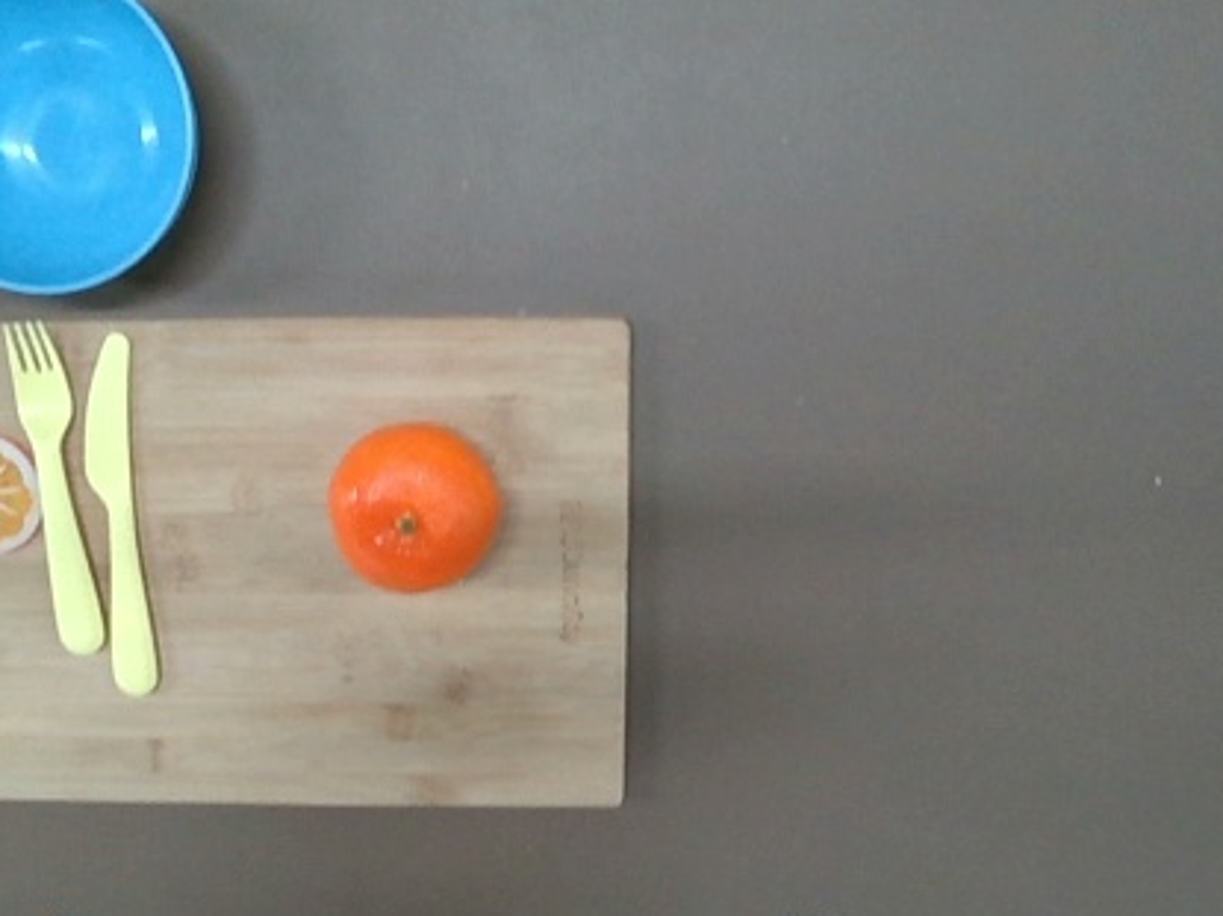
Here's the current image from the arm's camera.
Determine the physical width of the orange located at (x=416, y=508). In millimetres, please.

71 mm

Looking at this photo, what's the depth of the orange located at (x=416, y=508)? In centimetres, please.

48.4 cm

